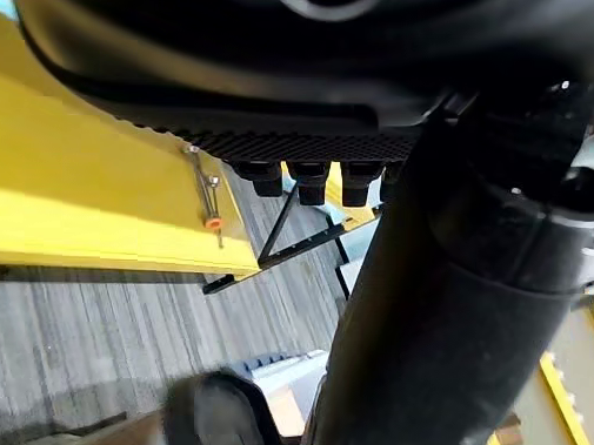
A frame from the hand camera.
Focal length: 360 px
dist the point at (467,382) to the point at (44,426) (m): 0.736
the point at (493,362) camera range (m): 0.063
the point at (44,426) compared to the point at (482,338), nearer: point at (482,338)
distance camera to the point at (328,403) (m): 0.091
